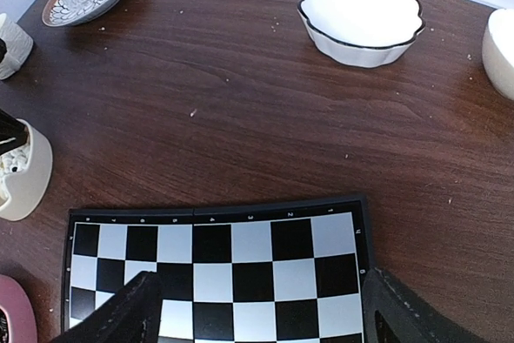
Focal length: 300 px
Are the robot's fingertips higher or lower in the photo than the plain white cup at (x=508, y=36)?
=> Lower.
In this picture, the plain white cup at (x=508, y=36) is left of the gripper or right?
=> Right.
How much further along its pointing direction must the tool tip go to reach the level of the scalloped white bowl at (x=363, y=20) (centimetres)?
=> Roughly 28.7 centimetres.
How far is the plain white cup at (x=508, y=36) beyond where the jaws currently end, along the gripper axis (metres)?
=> Roughly 0.213 metres.
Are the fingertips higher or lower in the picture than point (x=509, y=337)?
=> Higher.
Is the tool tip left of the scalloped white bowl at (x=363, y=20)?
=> Yep.
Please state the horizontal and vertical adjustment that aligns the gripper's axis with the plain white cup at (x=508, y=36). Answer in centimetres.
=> Right: 29.5 centimetres, then up: 9.1 centimetres.
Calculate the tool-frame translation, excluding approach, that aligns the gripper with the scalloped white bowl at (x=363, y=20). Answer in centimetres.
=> Right: 12.3 centimetres, then up: 8.1 centimetres.
